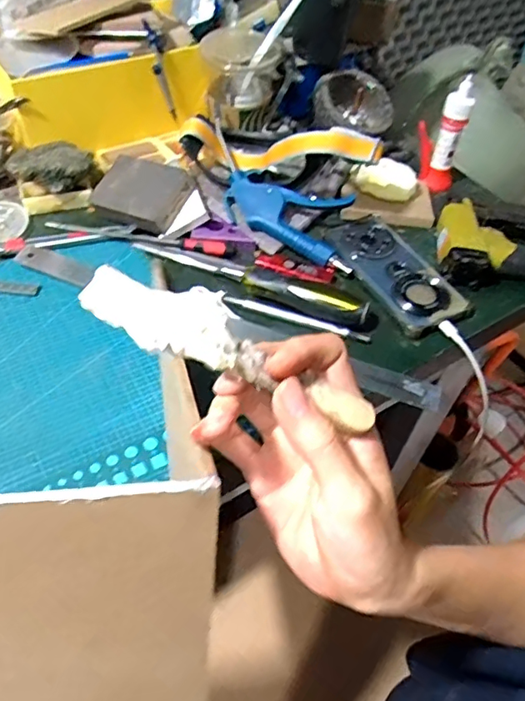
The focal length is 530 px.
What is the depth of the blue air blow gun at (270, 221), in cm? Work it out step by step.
Opposite edges: (230, 176), (353, 203)
Physical size across the line of sight ≈ 13.5 cm
Size in pixels = √((353 - 230)² + (203 - 176)²) = 126 px
Distance from the camera = focal length · physical size / size in pixels = 530 · 13.5 / 126 = 56.8 cm
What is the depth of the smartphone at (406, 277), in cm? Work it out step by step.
Opposite edges: (343, 223), (442, 322)
Physical size across the line of sight ≈ 14.5 cm
Size in pixels = √((442 - 343)² + (322 - 223)²) = 140 px
Distance from the camera = focal length · physical size / size in pixels = 530 · 14.5 / 140 = 54.9 cm
